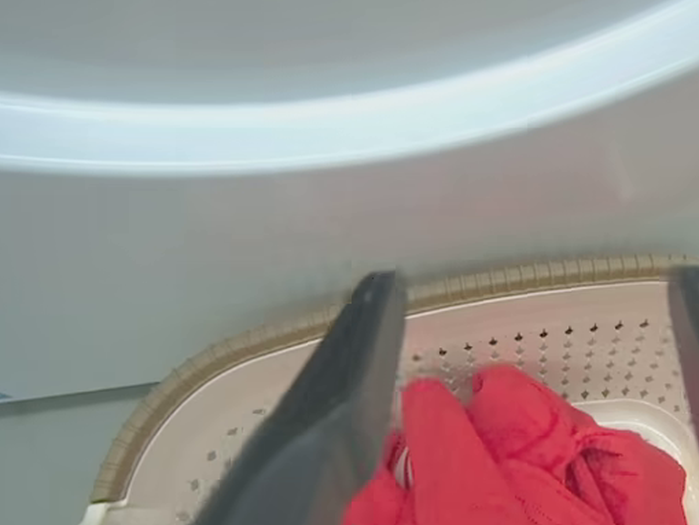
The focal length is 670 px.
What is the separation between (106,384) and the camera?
36.2cm

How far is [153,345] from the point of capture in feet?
1.037

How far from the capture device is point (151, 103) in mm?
210

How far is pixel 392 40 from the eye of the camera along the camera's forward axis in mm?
193

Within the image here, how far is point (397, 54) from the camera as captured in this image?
0.195 m

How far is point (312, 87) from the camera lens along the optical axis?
206 millimetres

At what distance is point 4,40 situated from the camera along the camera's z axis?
0.201 meters
